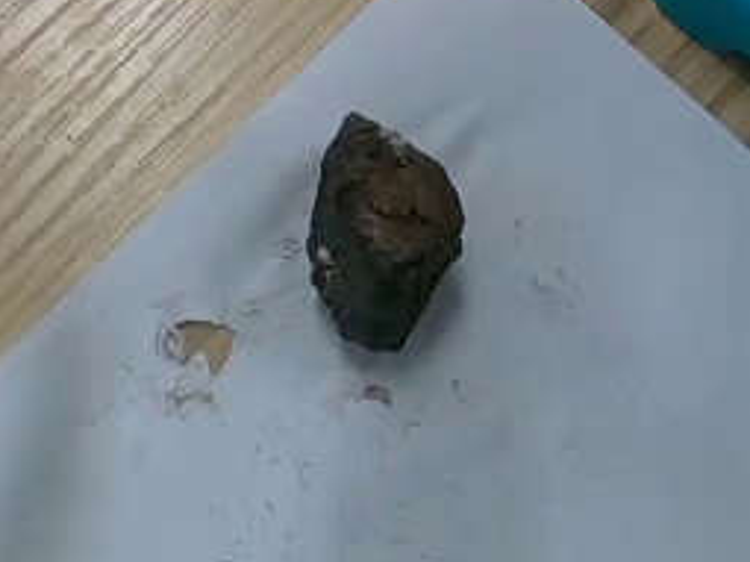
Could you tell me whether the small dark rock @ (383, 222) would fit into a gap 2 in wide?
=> Yes
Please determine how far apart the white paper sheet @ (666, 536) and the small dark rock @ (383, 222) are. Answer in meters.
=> Close to 0.056 m.
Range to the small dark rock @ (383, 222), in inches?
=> 5.4 in.
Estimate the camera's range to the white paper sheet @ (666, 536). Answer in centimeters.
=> I'd estimate 14.7 cm.
